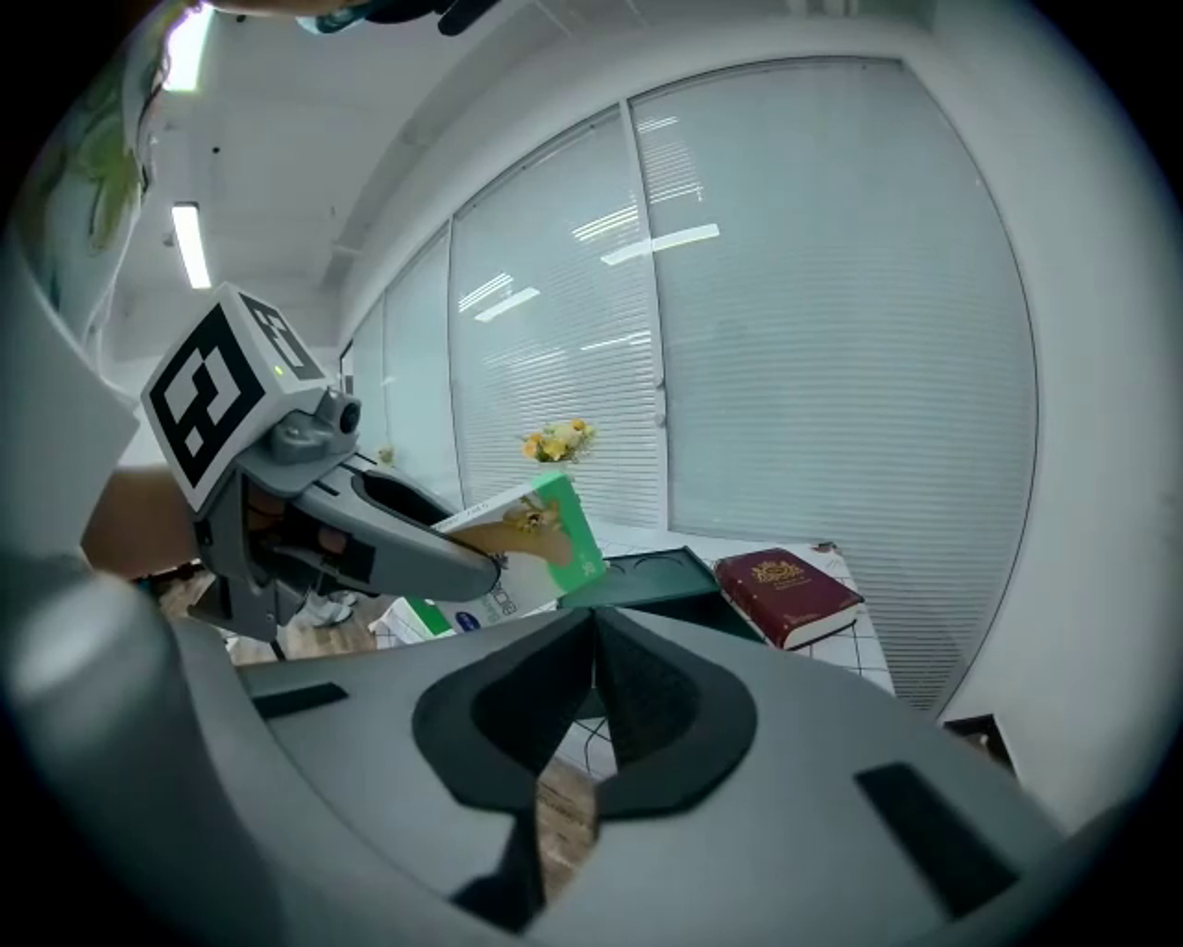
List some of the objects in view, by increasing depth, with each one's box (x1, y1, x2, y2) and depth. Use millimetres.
- dark red book: [715, 547, 863, 649]; 349 mm
- dark green tray: [558, 547, 762, 642]; 411 mm
- yellow flower bouquet: [521, 418, 597, 464]; 708 mm

